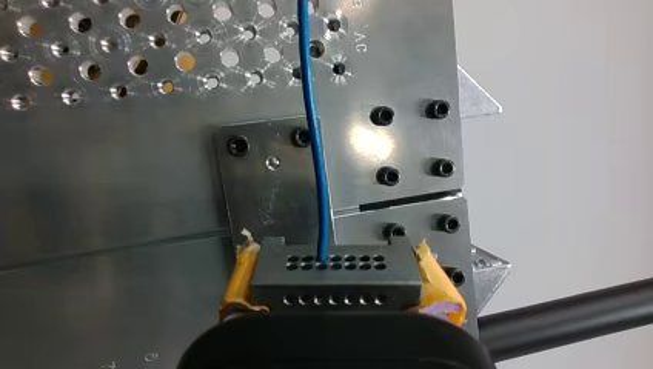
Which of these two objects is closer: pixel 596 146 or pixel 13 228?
pixel 13 228

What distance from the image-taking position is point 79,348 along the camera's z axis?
217 millimetres

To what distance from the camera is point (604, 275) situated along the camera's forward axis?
0.325 m

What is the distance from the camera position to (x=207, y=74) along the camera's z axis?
0.695ft

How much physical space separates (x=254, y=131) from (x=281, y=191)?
0.031 metres

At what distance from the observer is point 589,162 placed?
0.305 m

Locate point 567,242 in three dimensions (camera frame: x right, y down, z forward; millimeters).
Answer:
(160, 30, 313)

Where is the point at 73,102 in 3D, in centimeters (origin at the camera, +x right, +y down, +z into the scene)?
(-11.1, -4.1, 20.2)

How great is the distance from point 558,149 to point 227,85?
21.3 cm

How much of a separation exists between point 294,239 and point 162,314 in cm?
7.3

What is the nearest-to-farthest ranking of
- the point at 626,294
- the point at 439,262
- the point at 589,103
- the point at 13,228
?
the point at 13,228 → the point at 439,262 → the point at 589,103 → the point at 626,294

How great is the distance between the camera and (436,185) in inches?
9.56

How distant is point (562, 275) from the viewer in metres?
0.317

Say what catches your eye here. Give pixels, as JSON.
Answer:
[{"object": "blue cable", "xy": [314, 116]}, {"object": "dark block connector", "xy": [339, 283]}]

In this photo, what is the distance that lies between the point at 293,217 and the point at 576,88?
0.202 m

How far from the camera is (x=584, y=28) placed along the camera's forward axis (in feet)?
0.940

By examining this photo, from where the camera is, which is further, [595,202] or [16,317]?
[595,202]

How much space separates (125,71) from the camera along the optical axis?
20.5 cm
